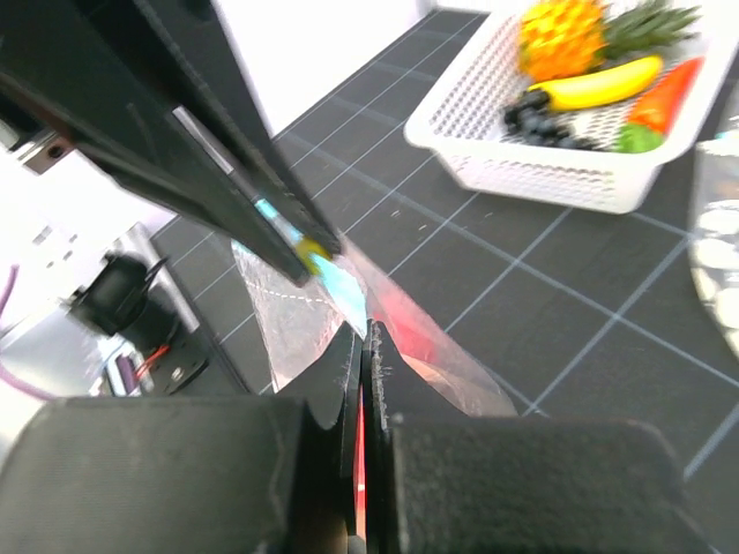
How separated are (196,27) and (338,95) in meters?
0.761

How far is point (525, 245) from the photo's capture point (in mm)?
469

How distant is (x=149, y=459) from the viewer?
3.2 cm

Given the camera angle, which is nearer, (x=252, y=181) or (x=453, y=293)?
(x=252, y=181)

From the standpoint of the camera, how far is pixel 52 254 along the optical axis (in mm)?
430

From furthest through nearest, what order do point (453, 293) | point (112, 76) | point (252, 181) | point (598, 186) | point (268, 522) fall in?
point (453, 293)
point (598, 186)
point (252, 181)
point (112, 76)
point (268, 522)

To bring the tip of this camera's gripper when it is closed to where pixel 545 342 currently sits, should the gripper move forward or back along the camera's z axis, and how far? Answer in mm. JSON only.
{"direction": "forward", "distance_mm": 250}

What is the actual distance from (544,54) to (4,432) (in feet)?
2.788

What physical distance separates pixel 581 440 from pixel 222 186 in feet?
0.357

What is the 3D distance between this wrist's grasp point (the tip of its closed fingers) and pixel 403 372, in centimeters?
5.1

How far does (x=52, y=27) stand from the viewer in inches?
3.45

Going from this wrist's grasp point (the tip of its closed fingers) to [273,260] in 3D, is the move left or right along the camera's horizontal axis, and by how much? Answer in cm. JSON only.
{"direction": "left", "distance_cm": 2.7}

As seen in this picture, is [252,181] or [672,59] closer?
[252,181]

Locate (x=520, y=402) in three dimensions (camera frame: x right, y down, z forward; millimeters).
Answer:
(125, 105, 377)

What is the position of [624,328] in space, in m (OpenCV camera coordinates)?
(0.214, 0.044, 0.381)

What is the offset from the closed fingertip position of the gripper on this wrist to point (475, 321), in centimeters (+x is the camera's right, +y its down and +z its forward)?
(10.3, 2.5, 29.0)

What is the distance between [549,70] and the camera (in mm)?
547

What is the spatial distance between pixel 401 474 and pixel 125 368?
649 mm

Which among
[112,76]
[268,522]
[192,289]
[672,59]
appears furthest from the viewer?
[192,289]

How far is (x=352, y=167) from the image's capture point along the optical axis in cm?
66.6

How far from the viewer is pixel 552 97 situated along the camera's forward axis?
0.539m

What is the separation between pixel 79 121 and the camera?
98 mm

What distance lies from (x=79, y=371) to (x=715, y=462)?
2.358 ft

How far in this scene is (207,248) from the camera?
26.94 inches

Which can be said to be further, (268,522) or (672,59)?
(672,59)

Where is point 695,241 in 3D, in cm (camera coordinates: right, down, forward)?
(28.9, -3.1, 39.9)

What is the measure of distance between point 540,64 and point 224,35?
53.4 centimetres
